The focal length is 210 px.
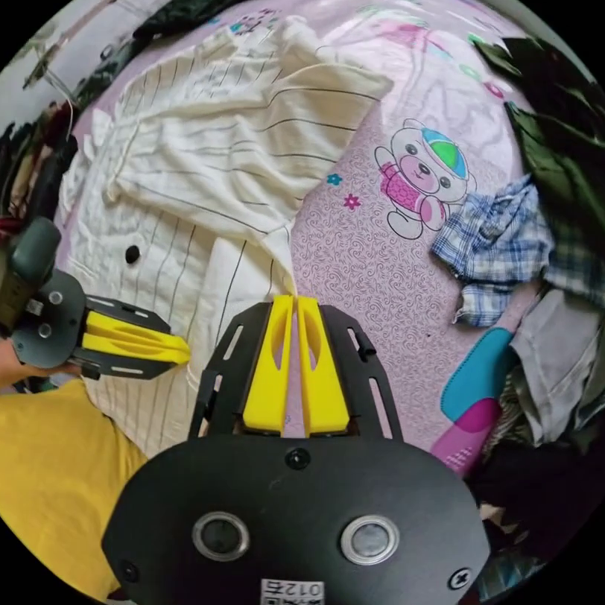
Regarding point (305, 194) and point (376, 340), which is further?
point (376, 340)

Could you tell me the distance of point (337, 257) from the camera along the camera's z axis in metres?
0.164

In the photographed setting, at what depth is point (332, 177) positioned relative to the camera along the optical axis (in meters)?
0.155

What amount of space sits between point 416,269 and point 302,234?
0.098 m

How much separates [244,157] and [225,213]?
0.162 feet

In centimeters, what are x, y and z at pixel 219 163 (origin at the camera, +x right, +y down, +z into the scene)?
(-7.4, -12.5, 15.3)

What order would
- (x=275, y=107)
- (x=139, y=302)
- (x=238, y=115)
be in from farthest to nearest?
(x=139, y=302), (x=238, y=115), (x=275, y=107)

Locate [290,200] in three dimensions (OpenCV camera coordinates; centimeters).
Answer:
(-0.9, -7.6, 14.3)

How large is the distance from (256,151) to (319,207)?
0.221 feet

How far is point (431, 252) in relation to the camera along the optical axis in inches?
6.01

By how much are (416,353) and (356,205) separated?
0.136 meters

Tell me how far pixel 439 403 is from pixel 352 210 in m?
0.198

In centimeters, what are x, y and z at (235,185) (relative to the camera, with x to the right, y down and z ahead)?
(-5.2, -9.0, 14.0)

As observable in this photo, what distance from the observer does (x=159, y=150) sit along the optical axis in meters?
0.175

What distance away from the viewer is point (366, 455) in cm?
4.6

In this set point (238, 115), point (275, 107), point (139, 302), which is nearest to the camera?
point (275, 107)

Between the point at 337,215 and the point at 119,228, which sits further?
the point at 119,228

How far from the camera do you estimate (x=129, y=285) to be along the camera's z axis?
0.605 ft

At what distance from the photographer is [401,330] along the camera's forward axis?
0.165m

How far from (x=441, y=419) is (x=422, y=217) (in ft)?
0.647

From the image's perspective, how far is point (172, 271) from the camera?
181 mm

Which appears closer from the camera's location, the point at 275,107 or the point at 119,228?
the point at 275,107

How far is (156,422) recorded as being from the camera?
0.695 feet
